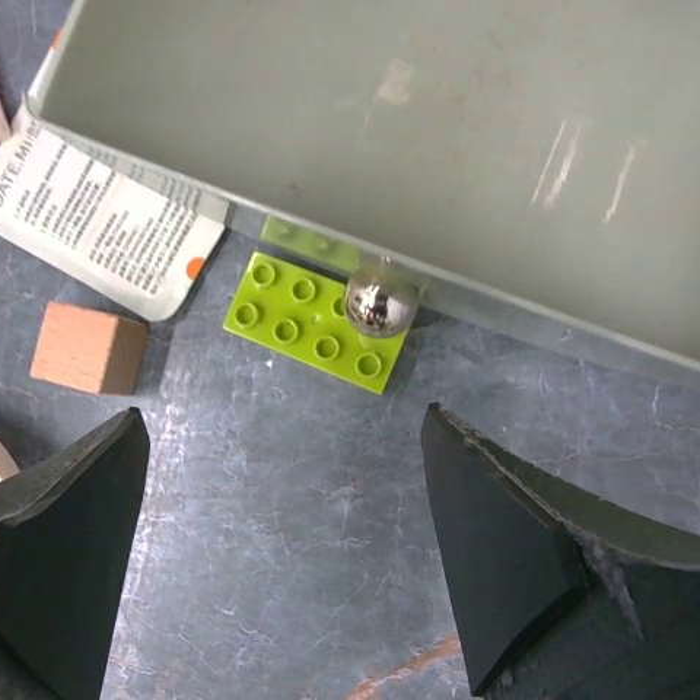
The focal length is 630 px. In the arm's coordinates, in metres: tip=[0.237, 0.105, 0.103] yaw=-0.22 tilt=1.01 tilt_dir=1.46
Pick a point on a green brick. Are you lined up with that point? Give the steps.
Green brick: pixel (286, 312)
Going straight down, the gripper lands at: (329, 424)
Error right in the image ≈ -0.013 m
Error up in the image ≈ 0.040 m
Image right, in the arm's axes = (cos(yaw), sin(yaw)) = (cos(-0.22), sin(-0.22)) = (0.976, -0.218)
Image up, in the arm's axes = (-sin(yaw), cos(yaw)) = (0.218, 0.976)
Move = error right * image right + error up * image up = -0.013 * (0.976, -0.218) + 0.040 * (0.218, 0.976) = (-0.004, 0.042) m
Target = tip + move = (0.237, 0.105) + (-0.004, 0.042) = (0.233, 0.147) m
Distance to move = sqrt((-0.004)^2 + 0.042^2) = 0.042 m
Lined up (within 0.02 m)? 0.042 >= 0.02, so no
